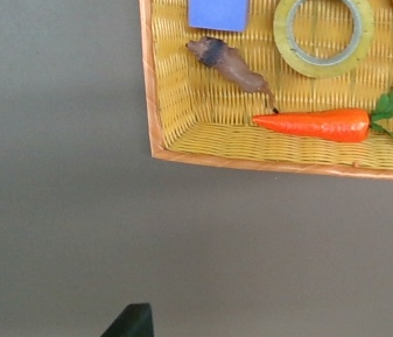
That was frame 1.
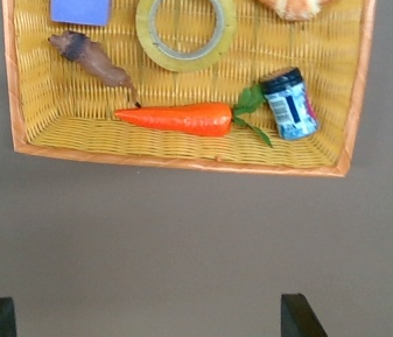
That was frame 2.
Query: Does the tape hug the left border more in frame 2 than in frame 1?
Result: yes
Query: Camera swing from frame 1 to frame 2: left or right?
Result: right
